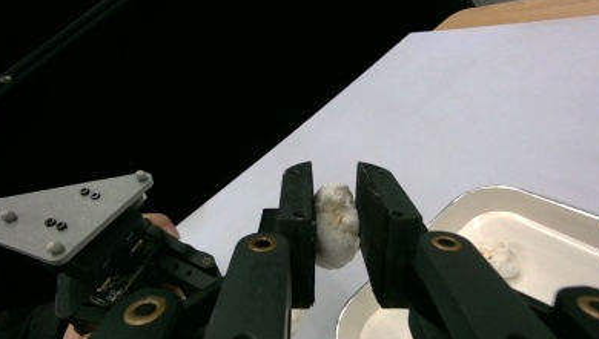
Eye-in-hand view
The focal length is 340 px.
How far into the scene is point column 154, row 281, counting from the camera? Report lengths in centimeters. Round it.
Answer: 21 cm
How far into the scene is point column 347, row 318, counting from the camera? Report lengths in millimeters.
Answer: 210 mm
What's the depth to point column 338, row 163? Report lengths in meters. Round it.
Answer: 0.38 m
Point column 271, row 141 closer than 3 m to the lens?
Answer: yes
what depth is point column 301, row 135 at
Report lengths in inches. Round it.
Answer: 20 in
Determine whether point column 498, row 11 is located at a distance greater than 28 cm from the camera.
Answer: yes
